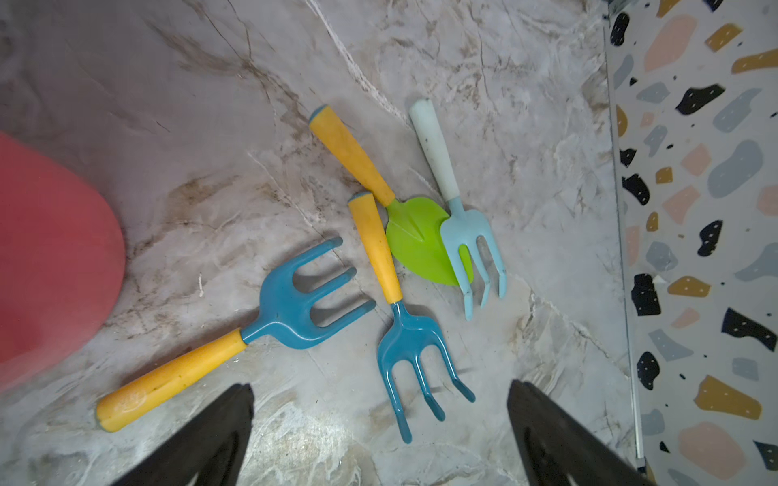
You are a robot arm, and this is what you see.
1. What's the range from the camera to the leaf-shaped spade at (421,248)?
28.1 cm
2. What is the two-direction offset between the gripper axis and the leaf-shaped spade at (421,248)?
3.8 cm right, 4.4 cm down
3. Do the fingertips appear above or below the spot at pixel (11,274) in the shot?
below
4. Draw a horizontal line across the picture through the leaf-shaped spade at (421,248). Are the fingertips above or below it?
below
